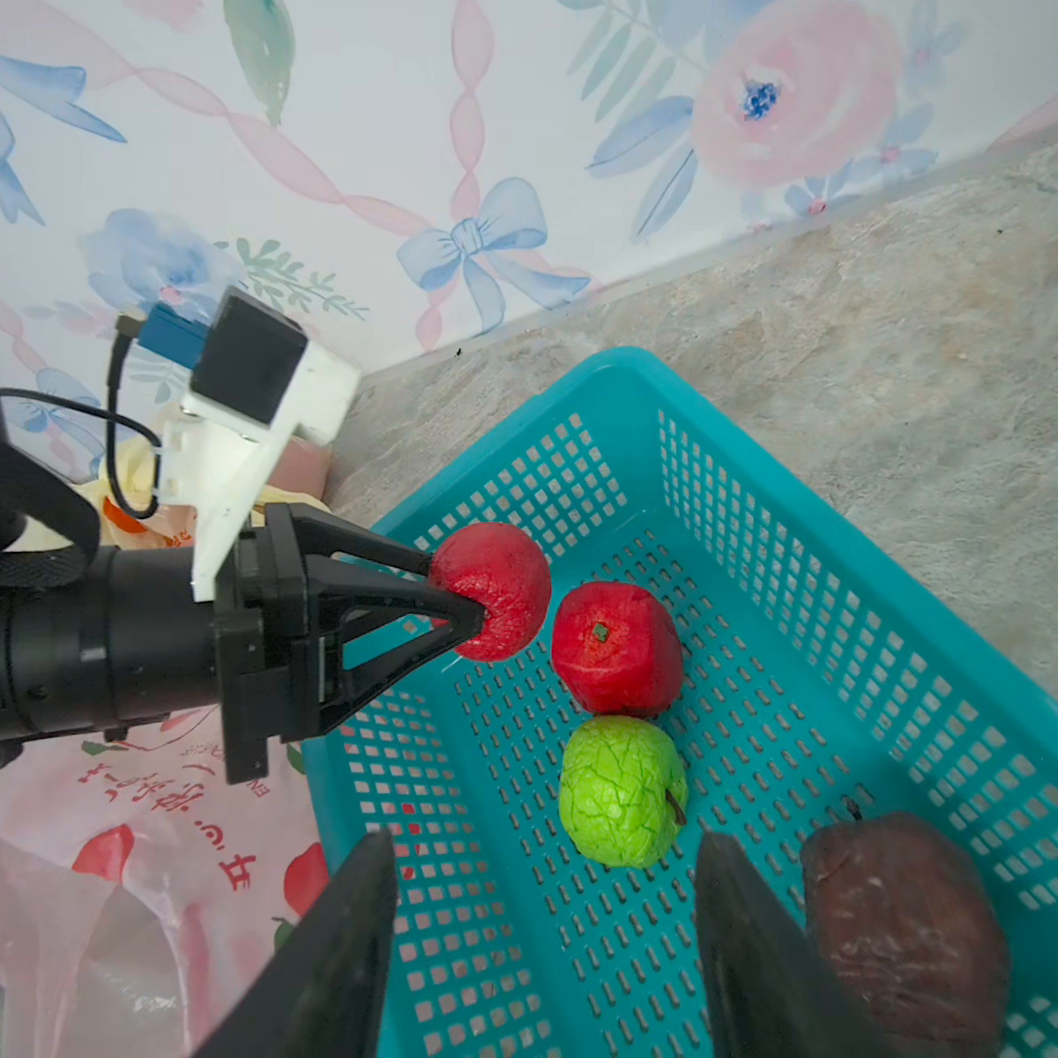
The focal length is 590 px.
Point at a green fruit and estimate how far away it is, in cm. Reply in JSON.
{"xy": [623, 792], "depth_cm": 27.8}
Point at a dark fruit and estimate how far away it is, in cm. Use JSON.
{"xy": [901, 915], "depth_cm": 21.8}
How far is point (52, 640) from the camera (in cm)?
19.0
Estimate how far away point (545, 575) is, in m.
0.284
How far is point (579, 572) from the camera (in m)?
0.414
